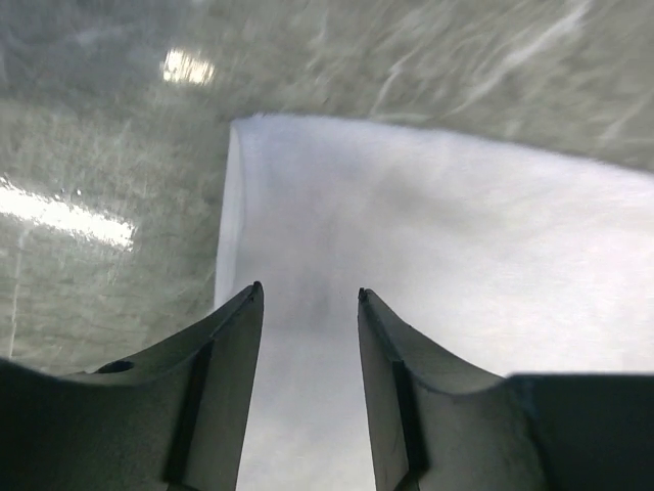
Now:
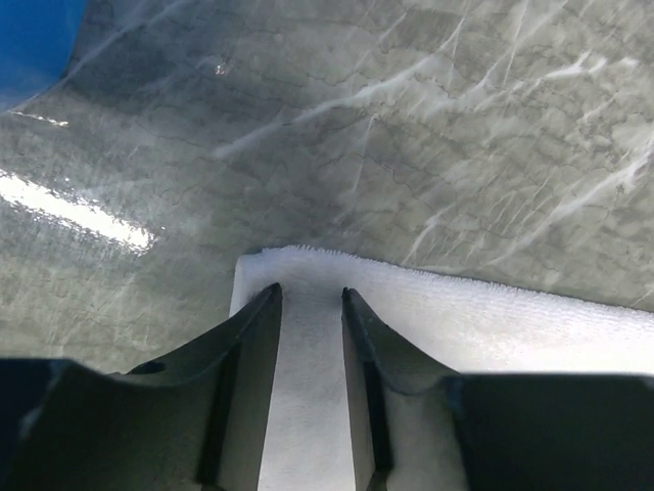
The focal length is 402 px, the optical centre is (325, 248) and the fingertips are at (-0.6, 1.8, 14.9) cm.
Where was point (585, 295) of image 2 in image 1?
[546, 145]
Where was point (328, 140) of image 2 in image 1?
out of view
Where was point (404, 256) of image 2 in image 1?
[373, 103]
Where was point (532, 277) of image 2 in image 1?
[494, 128]
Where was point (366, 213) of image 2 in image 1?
[334, 59]
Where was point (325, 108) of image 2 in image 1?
out of view
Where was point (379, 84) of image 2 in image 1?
out of view
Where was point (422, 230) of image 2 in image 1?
[387, 78]
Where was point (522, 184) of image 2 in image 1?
[476, 31]
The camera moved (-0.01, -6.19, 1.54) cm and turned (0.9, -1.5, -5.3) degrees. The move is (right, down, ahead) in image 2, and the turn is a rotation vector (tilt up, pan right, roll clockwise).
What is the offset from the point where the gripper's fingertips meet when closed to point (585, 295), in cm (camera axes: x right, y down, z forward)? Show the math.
In image 1: (546, 145)
Lens distortion: small
Without the rotation = (546, 145) rotated by (-0.9, 1.5, 5.3) degrees = (568, 172)
Parallax in y = 172 − 295 = -123 px
Pixels from centre = 172 − 248 = -76 px
Depth = (focal length × move down − pixels from centre × move ahead) / parallax = (402 × (-6.19) − (-76) × 1.54) / (-123) = (-2488.38 − (-117.04)) / (-123) = -2371.34 / (-123) = 19.3 cm
Right of the camera = (x − centre x) × depth / focal length = (585 − 325) × 19.3 / 402 = 12.5 cm
Down from the camera = (y − centre y) × depth / focal length = (295 − 248) × 19.3 / 402 = 2.3 cm
From the fingertips = (right, down, depth) − fingertips = (12.5, 2.3, 19.3) − (-0.6, 1.8, 14.9) = (13.1, 0.5, 4.4) cm
Between the fingers? no
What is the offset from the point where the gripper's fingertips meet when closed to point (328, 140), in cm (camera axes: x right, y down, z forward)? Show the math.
In image 1: out of view, so can't triangulate
Estimated depth ≈ 14.0 cm
Right of the camera = (x − centre x) × depth / focal length = (328 − 325) × 14.0 / 402 = 0.1 cm
Down from the camera = (y − centre y) × depth / focal length = (140 − 248) × 14.0 / 402 = -3.8 cm
From the fingertips = (right, down, depth) − fingertips = (0.1, -3.8, 14.0) − (-0.6, 1.8, 14.9) = (0.7, -5.6, -0.9) cm
Between the fingers? no
